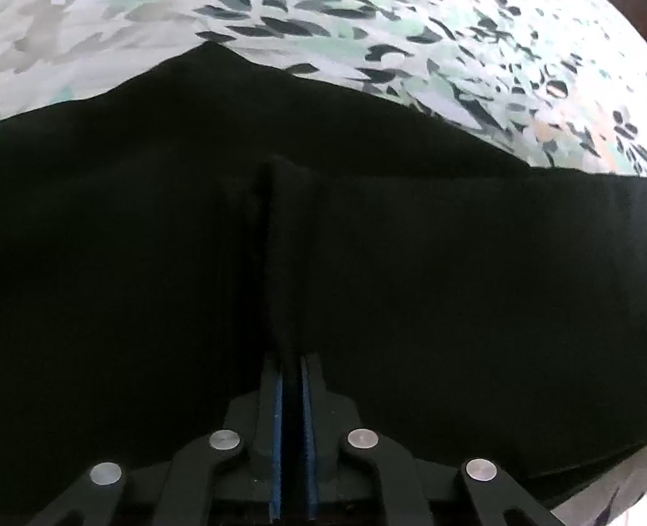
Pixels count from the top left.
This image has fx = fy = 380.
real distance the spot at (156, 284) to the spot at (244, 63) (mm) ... 122
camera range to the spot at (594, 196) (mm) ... 210
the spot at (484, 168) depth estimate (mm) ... 196
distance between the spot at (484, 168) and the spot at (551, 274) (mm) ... 68
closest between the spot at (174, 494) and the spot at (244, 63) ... spot at (174, 494)
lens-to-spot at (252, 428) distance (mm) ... 81
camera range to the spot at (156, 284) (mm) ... 132
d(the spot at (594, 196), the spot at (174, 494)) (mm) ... 276
